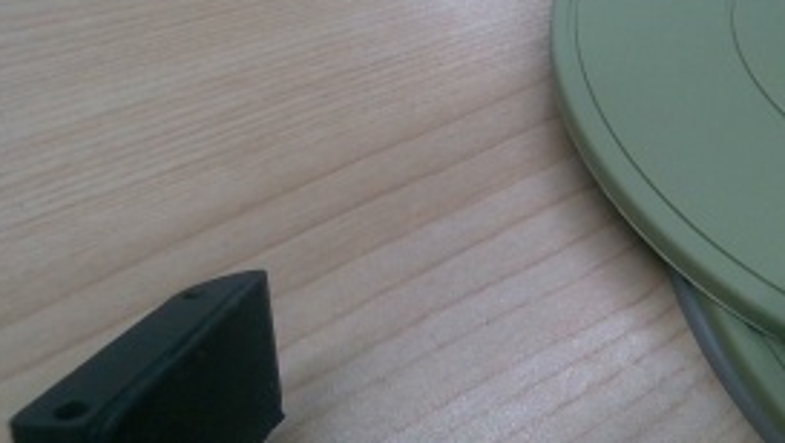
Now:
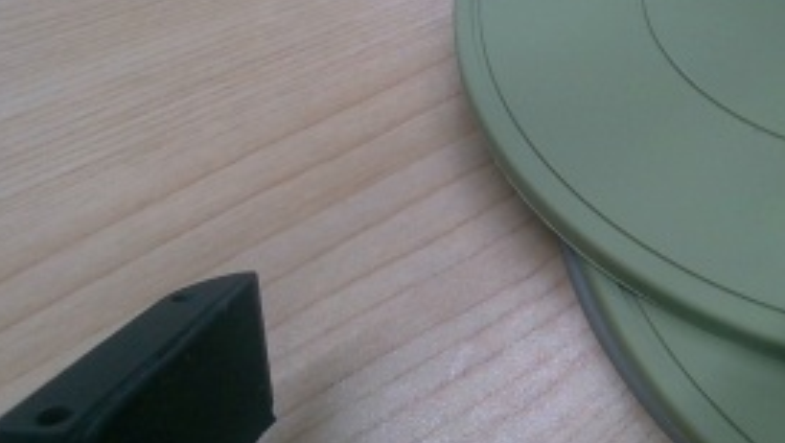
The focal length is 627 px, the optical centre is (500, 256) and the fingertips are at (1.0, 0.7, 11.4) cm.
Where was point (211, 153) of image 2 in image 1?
[313, 160]
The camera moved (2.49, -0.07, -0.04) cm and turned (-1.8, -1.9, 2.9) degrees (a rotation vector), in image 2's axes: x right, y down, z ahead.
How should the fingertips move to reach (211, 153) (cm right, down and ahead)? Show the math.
Match in image 1: (313, 160)
Lens distortion: small
With the camera's turn undone = (313, 160) rotated by (1.8, 1.9, -2.9) degrees = (329, 150)
Shift in x = 329 - 211 = 118 px
Pixels from centre = 329 - 500 = -171 px
Depth = (focal length × move right - pixels from centre × move ahead) / shift = (627 × 2.49 - (-171) × (-0.04)) / 118 = (1561.23 - 6.84) / 118 = 1554.39 / 118 = 13.2 cm
Right of the camera = (x - centre x) × depth / focal length = (211 - 500) × 13.2 / 627 = -6.1 cm
Down from the camera = (y - centre y) × depth / focal length = (153 - 256) × 13.2 / 627 = -2.2 cm
Offset = (right, down, depth) - fingertips = (-6.1, -2.2, 13.2) - (1.0, 0.7, 11.4) = (-7.1, -2.9, 1.8) cm
Between the fingers? no
